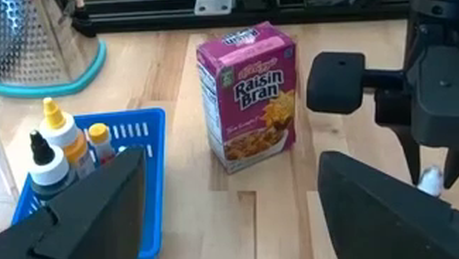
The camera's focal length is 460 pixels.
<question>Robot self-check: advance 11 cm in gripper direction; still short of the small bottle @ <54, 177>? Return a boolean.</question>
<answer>True</answer>
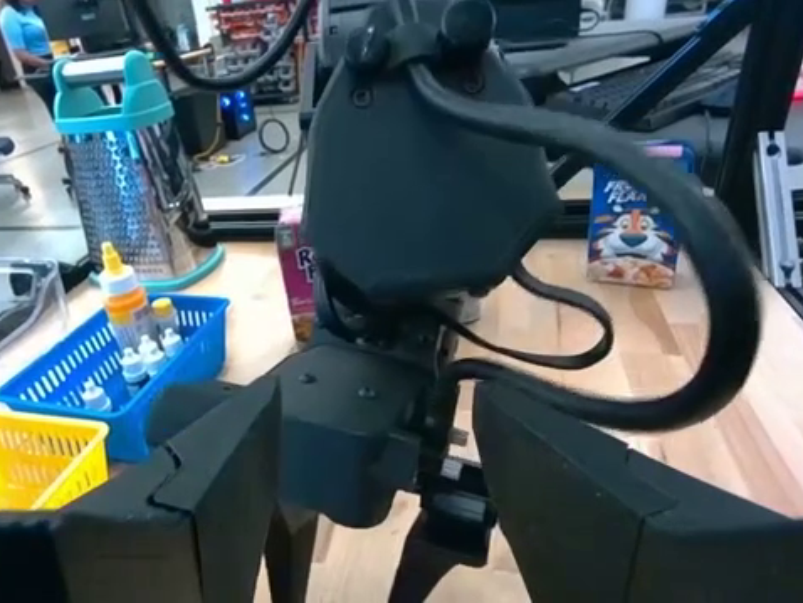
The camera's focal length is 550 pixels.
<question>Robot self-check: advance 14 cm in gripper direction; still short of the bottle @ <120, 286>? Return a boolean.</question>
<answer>True</answer>
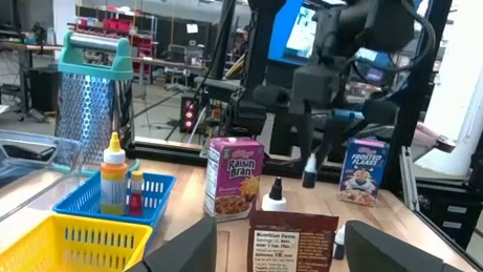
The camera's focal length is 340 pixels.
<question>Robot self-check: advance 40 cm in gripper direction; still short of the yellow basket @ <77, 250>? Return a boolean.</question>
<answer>False</answer>
